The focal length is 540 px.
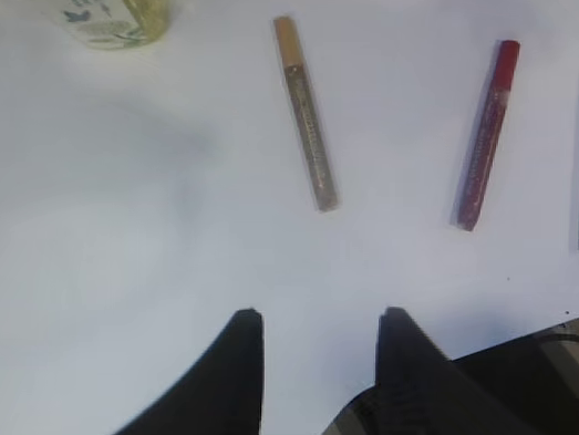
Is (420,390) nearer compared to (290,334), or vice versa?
(420,390)

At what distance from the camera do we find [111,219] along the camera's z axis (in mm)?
362

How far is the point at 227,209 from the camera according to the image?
1.193 ft

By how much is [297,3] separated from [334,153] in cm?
10.2

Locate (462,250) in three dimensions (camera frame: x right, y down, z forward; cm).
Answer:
(11.8, 2.3, 36.9)

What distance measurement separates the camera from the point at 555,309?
37.3 cm

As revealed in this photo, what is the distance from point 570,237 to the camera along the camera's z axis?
0.371 meters

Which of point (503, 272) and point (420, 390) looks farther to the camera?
point (503, 272)

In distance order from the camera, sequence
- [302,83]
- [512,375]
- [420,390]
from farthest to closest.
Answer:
[512,375], [302,83], [420,390]

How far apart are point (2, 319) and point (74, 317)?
4.5 centimetres

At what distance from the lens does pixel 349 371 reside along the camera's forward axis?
1.219 feet

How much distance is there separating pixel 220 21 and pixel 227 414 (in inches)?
12.60

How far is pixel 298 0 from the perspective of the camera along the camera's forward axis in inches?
14.13

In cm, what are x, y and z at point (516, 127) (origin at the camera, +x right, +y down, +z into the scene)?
(15.5, -6.1, 36.6)

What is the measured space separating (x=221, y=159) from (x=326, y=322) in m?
0.130

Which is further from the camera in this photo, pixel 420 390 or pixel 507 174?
pixel 507 174

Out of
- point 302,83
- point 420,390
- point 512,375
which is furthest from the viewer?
point 512,375

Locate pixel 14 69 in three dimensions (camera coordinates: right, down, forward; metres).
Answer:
(-0.175, -0.095, 0.356)

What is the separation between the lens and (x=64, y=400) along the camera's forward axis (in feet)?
1.207

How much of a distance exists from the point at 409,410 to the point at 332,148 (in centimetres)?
28.5

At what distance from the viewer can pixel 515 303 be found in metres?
0.372

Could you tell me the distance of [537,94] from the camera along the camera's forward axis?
1.200 ft

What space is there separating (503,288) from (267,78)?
0.215 m
